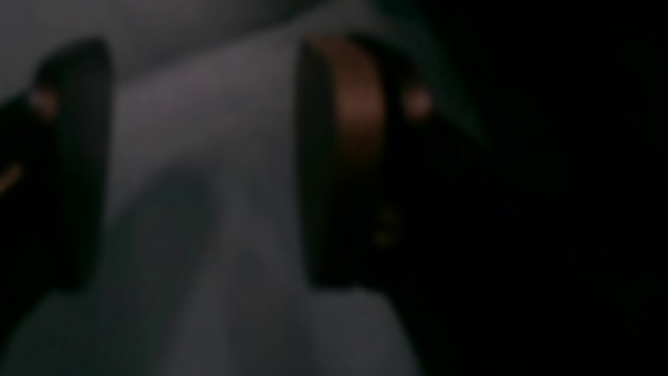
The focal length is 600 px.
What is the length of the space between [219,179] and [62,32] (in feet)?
0.161

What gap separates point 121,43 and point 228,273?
0.060 metres

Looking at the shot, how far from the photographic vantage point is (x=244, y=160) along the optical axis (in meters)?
0.140

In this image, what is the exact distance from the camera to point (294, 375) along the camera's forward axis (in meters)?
0.155

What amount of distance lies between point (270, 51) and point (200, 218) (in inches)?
1.67

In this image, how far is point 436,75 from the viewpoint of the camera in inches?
5.73

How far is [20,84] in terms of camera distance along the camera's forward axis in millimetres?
123

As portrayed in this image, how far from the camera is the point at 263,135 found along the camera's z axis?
0.140 meters

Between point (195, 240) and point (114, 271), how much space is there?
0.067 ft

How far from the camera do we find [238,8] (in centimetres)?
13.1

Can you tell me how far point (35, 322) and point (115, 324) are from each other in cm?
1.9

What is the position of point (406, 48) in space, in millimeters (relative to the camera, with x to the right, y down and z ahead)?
(16, -33, 143)

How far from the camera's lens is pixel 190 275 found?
14.3cm

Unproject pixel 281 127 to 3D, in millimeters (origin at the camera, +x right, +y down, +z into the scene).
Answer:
(-13, -14, 140)

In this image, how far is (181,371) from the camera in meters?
0.148

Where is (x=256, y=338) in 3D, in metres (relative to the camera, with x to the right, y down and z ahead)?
(-0.020, 0.037, 0.151)

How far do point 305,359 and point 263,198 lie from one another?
0.042 metres

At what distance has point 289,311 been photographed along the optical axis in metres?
0.151
